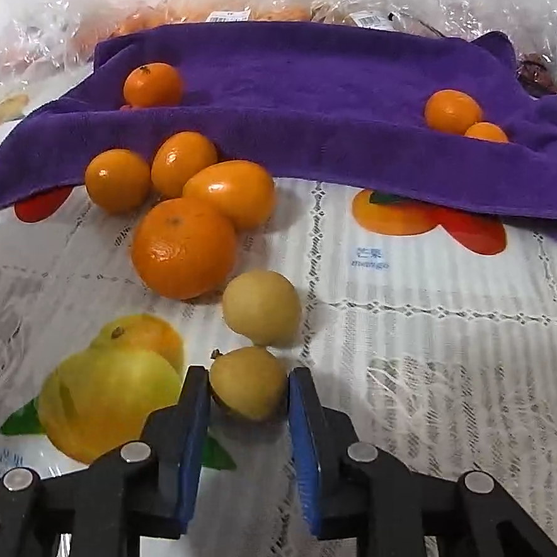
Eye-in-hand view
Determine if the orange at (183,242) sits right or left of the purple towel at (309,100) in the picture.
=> left
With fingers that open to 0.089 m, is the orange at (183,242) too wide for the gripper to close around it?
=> no
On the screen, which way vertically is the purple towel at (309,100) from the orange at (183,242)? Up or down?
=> up
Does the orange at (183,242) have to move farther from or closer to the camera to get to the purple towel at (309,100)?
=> farther
